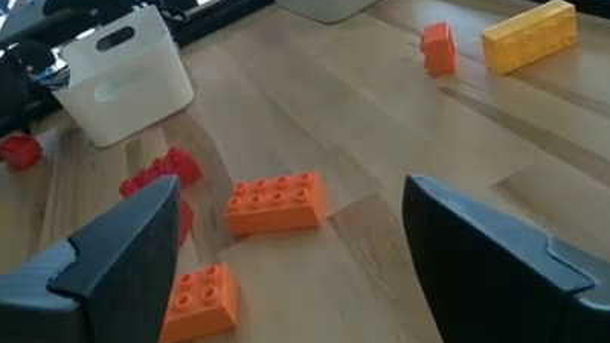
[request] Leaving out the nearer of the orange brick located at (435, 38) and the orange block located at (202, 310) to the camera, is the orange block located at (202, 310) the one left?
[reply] no
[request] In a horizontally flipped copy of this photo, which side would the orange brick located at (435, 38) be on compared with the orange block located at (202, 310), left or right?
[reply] left
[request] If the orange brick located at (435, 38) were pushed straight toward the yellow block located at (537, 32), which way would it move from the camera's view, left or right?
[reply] right
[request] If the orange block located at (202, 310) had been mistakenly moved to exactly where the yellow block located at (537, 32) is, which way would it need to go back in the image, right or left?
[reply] left
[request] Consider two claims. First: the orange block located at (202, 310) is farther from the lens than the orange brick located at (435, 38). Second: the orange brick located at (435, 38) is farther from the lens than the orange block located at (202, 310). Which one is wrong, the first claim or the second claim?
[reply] the first claim
